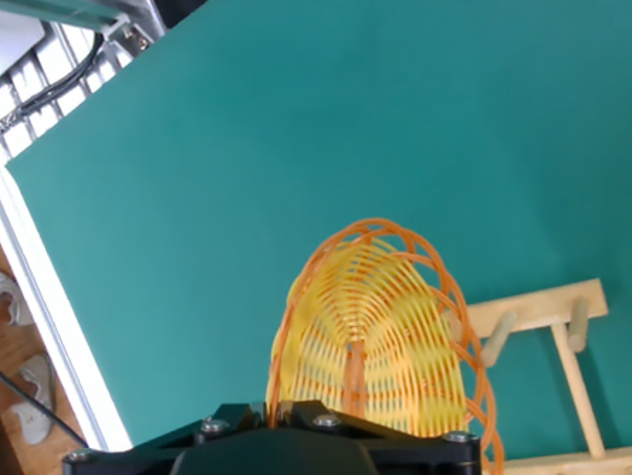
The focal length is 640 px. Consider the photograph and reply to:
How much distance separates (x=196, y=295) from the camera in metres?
0.551

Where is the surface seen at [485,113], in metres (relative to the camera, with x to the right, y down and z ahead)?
(0.112, -0.083, 0.437)

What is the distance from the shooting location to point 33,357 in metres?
1.884

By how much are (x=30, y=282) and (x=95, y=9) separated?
0.294 m

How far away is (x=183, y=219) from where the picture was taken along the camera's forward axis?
54.6 cm

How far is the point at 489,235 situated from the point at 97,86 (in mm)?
365

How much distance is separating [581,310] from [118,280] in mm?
390

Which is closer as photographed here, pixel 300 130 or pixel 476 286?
pixel 476 286

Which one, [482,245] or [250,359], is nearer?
[482,245]

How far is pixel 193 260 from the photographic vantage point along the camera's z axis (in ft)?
1.796

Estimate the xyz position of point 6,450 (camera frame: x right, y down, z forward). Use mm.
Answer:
(-999, 685, 2016)

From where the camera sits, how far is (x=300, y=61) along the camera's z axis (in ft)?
1.590

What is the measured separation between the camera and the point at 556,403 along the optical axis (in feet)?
1.453

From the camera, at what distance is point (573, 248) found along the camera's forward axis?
0.426m

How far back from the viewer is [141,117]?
549 mm

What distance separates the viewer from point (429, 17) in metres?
0.444

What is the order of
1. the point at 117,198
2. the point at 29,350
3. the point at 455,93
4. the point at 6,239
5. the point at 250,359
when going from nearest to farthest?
the point at 455,93 → the point at 250,359 → the point at 117,198 → the point at 6,239 → the point at 29,350

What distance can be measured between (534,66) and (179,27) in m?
0.276

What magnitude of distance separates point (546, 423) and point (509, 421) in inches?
0.94

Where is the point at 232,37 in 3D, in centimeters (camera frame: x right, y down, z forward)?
(-6.6, -15.7, 50.4)

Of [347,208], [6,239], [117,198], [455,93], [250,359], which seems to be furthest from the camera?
[6,239]

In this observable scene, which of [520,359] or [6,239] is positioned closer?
[520,359]

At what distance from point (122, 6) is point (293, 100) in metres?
0.160
